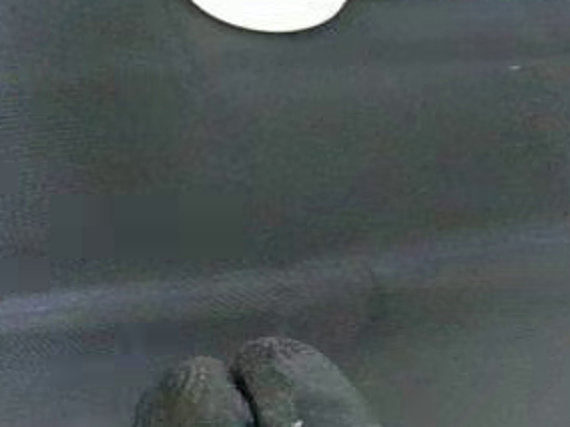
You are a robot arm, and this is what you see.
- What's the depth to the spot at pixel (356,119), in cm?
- Roughly 24.3 cm from the viewpoint.
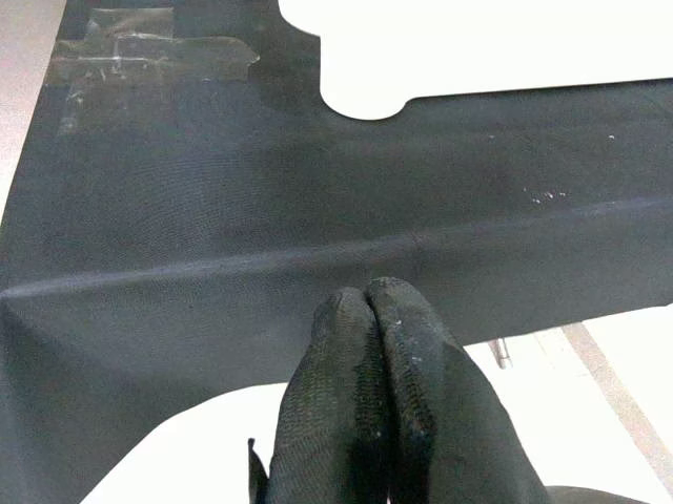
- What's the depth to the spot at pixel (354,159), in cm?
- Roughly 23.7 cm from the viewpoint.
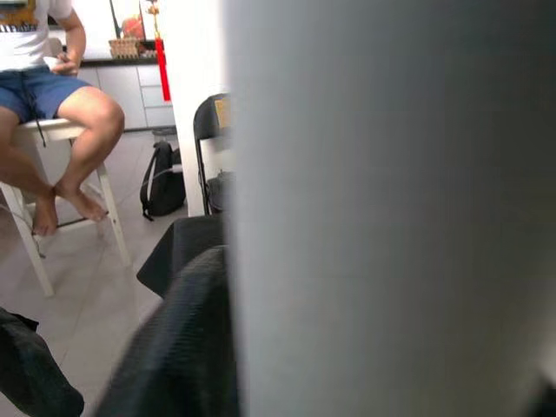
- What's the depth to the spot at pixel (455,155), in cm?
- Roughly 4.8 cm from the viewpoint.
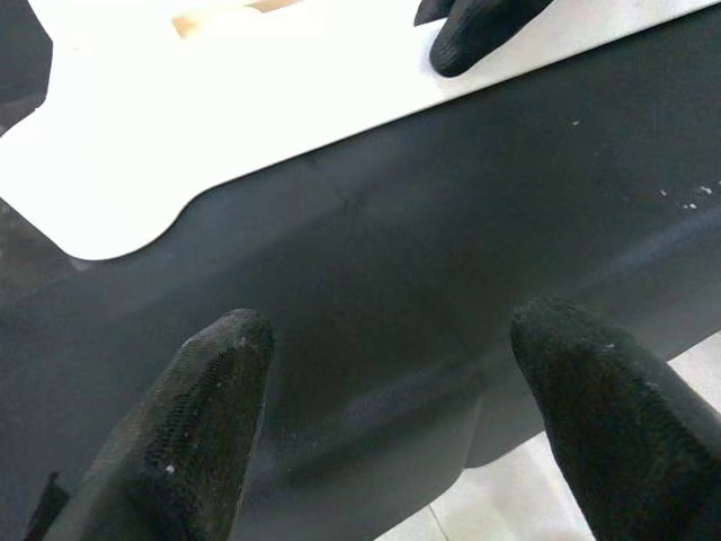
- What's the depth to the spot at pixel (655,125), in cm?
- Roughly 19.8 cm from the viewpoint.
